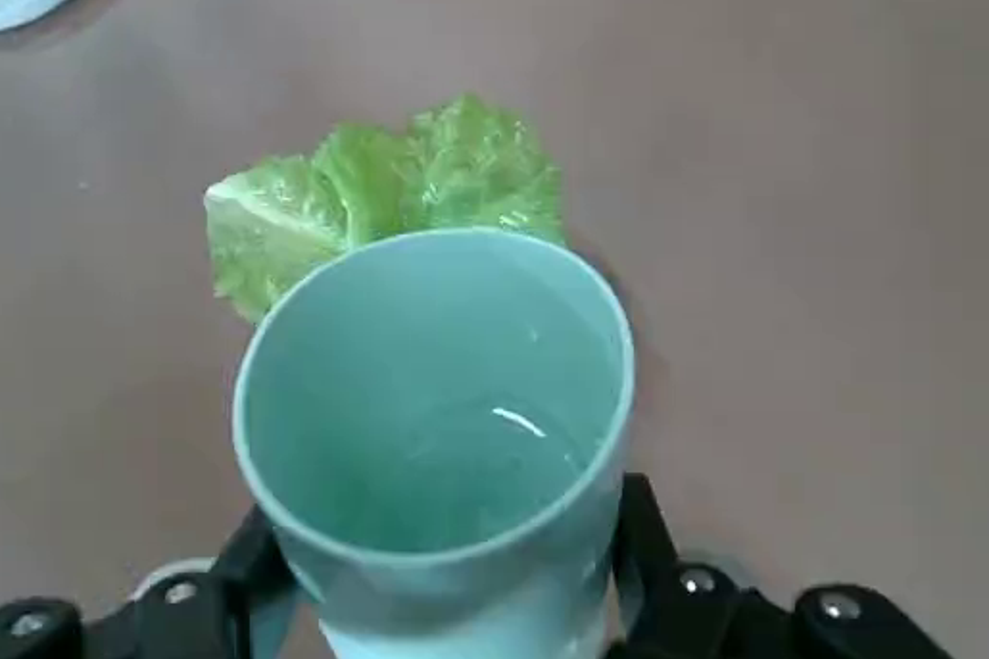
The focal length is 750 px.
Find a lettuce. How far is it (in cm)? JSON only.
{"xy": [379, 198], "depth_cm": 29.5}
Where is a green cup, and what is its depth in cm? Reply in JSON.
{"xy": [436, 437], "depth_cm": 17.5}
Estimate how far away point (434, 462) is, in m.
0.177
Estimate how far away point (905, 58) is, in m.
0.325
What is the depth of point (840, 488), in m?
0.254
